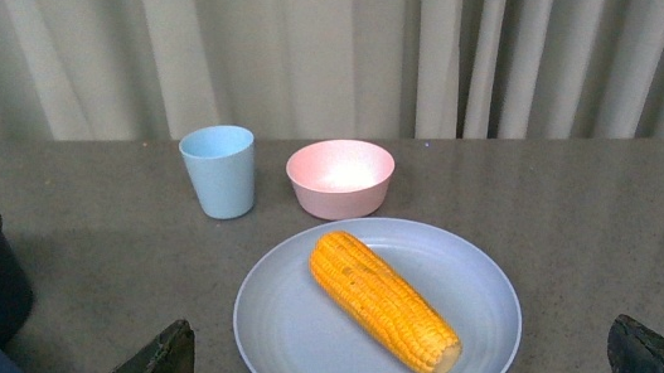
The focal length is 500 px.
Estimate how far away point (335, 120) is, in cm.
69.6
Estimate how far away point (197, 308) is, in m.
0.433
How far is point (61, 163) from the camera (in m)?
0.662
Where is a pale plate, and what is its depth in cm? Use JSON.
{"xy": [285, 345], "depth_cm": 38.7}
